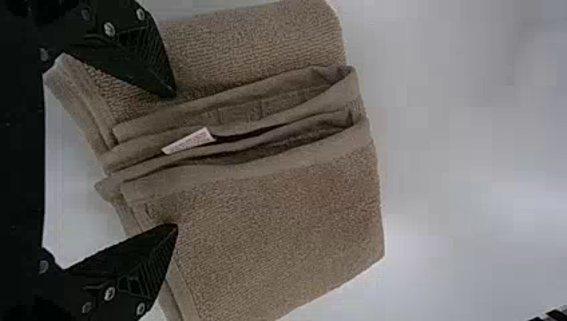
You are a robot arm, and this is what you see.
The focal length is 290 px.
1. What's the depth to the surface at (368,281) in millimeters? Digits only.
297
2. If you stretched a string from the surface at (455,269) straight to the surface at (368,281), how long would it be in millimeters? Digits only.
122
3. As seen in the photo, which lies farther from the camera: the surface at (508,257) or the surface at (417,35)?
surface at (508,257)
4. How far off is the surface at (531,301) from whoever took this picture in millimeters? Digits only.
413
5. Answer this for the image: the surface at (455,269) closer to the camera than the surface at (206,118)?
no
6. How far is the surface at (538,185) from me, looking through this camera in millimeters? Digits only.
350
